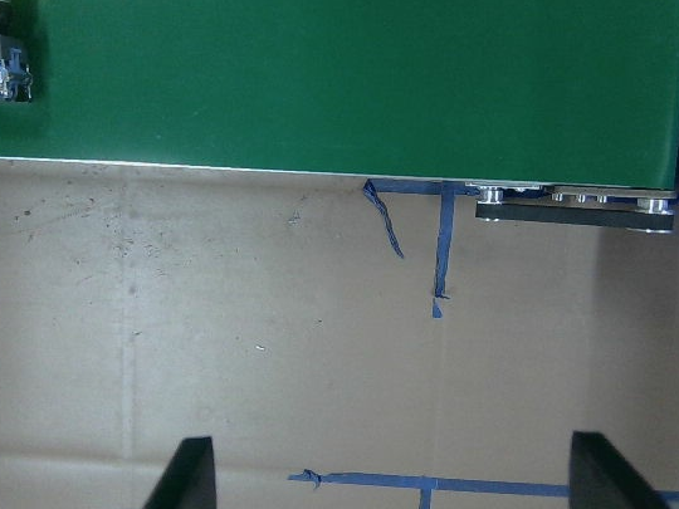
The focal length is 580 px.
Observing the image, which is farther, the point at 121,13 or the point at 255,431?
the point at 255,431

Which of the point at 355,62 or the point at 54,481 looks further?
the point at 54,481

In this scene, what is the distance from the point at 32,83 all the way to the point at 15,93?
1.5 cm

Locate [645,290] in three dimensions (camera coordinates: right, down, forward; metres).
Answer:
(0.237, 0.028, 0.451)

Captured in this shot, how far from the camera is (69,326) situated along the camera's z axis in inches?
18.73

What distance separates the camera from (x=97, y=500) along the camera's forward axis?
0.497 m

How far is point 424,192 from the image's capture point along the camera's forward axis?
0.448 m

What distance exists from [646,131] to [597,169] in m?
0.039

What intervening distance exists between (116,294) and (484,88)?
32.0 cm

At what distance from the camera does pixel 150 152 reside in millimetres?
382

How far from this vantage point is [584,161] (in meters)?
0.370

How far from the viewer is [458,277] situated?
1.498ft

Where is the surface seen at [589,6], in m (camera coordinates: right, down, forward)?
(0.156, -0.155, 0.359)

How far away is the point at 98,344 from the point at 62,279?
0.197ft

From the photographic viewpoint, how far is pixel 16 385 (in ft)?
1.592

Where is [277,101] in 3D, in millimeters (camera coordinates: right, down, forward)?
(-40, -99, 374)

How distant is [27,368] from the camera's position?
48.3cm

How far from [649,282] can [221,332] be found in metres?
0.337

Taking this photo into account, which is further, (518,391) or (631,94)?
(518,391)

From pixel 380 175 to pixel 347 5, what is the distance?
0.109 metres

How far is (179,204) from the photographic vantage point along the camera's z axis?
0.458 m
